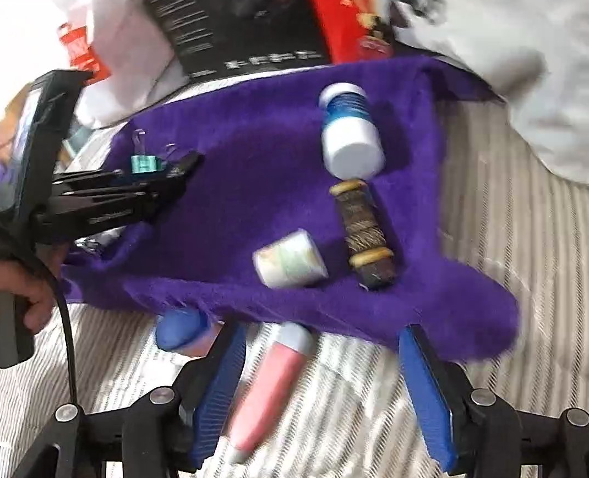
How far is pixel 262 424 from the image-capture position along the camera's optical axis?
157 mm

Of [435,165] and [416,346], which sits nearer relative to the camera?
[416,346]

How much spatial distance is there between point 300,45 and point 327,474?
0.38 m

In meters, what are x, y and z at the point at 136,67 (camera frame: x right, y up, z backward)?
(-0.217, 0.228, -0.378)

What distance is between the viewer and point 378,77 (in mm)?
248

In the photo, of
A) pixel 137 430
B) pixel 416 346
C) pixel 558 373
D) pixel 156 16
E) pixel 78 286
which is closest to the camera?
pixel 137 430

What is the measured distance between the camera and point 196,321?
17.8cm

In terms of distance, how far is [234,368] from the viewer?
0.333 feet

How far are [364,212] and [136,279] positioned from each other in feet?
0.50

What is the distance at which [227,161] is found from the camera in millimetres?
291

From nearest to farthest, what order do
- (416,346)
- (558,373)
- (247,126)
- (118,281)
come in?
1. (416,346)
2. (558,373)
3. (118,281)
4. (247,126)

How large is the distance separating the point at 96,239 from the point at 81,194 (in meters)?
0.09

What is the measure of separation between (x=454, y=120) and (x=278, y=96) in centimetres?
15.6

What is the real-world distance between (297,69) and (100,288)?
30.3 centimetres

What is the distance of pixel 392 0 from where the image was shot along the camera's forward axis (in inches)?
8.85

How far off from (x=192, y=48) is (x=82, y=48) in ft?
0.49

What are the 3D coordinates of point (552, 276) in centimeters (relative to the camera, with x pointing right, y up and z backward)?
(14.3, -2.1, -14.8)

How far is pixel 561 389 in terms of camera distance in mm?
116

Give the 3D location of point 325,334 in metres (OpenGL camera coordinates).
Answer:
(0.017, -0.053, -0.180)

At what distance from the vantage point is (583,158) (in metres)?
0.14

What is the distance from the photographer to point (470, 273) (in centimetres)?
13.6

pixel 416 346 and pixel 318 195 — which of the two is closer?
pixel 416 346
